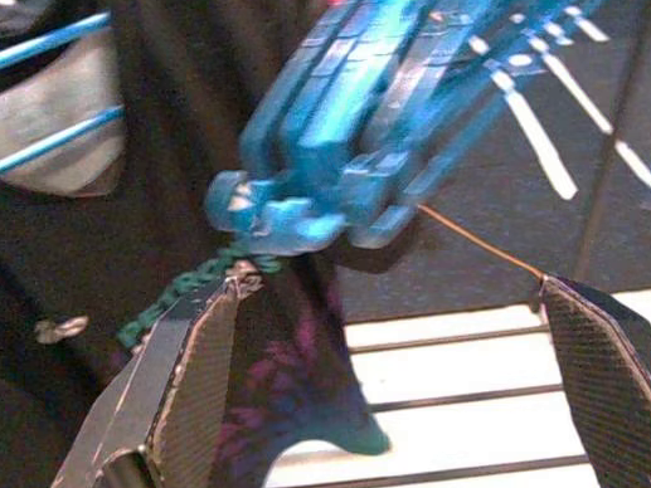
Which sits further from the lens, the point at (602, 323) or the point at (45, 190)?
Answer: The point at (45, 190).
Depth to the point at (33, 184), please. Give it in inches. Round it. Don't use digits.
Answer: Eleven inches.
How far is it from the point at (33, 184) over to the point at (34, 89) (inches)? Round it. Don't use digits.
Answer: Two inches.
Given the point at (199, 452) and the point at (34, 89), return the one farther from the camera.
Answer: The point at (34, 89).
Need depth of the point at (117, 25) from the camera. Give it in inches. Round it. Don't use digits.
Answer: Ten inches.
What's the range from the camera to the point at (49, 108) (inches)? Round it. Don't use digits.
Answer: Eleven inches.
